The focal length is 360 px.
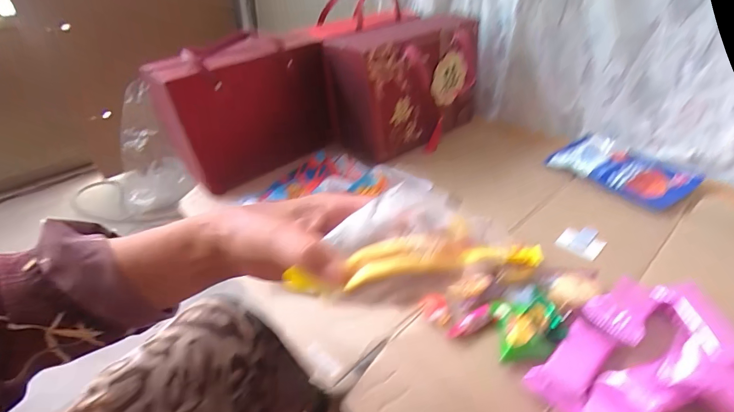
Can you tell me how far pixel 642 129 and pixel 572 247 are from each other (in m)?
0.31

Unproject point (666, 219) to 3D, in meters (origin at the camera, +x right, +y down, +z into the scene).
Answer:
(0.390, 0.018, 0.469)

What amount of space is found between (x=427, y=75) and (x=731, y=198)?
1.497 feet

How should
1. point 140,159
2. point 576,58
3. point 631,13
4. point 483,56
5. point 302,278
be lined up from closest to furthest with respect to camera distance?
point 302,278, point 631,13, point 576,58, point 483,56, point 140,159

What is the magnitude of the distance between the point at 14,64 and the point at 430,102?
1.23m

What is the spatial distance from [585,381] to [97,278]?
0.39 metres

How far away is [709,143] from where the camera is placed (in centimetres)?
53.7

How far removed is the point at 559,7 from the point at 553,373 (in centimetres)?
56.9

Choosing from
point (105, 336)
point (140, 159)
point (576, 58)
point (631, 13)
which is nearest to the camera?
point (105, 336)

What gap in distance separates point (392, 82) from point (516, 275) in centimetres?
35.9

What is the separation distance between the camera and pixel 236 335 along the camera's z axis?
1.277 ft

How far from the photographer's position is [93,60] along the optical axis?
38.92 inches

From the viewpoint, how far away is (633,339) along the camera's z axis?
305 millimetres

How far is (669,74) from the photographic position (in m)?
0.53

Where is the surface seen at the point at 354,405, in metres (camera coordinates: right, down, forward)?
(-0.011, 0.186, 0.335)

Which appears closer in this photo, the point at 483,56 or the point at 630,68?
the point at 630,68

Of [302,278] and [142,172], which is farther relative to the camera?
[142,172]

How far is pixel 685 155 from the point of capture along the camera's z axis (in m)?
0.56

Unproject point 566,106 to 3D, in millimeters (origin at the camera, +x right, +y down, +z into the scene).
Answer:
(366, -183, 663)

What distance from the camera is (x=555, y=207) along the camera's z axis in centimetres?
50.4

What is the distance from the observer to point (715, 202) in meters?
0.48

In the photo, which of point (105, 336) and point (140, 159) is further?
point (140, 159)

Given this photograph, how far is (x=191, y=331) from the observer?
0.37 metres
